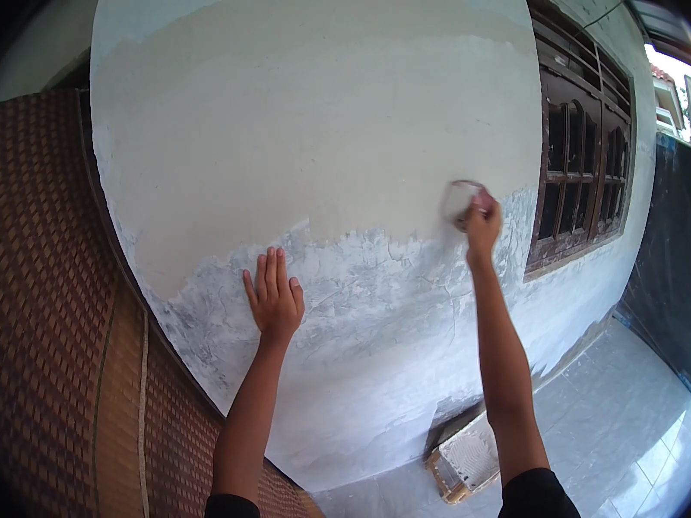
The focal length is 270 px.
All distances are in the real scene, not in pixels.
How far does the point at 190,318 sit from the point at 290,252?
0.24 meters

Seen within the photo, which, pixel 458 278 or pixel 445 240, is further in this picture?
pixel 458 278

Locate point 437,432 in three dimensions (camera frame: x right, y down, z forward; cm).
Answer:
(45.0, 84.9, 104.2)

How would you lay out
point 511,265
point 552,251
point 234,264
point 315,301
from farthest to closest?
point 552,251
point 511,265
point 315,301
point 234,264

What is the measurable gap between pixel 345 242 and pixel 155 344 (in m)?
0.50

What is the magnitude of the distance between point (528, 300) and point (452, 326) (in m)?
0.33

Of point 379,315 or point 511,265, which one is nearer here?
point 379,315

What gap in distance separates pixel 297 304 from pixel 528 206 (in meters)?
0.59

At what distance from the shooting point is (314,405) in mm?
656

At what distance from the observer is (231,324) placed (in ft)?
1.53

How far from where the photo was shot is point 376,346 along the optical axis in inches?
23.53

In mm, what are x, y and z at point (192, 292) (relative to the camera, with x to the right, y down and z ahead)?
(-275, 58, 415)

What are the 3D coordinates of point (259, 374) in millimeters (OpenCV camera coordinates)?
(-143, 191, 393)

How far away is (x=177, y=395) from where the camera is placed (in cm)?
48.8

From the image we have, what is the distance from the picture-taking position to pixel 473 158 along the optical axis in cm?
44.4

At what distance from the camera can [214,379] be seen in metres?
0.52

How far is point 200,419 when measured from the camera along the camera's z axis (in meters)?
0.54

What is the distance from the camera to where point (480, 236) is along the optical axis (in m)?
0.40

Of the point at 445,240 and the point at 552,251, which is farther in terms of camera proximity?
the point at 552,251

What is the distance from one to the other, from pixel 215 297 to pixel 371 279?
29.5 cm

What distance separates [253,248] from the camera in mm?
417

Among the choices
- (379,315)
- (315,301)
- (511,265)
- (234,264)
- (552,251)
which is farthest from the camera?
(552,251)

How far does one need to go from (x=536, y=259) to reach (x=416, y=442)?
96.7 cm
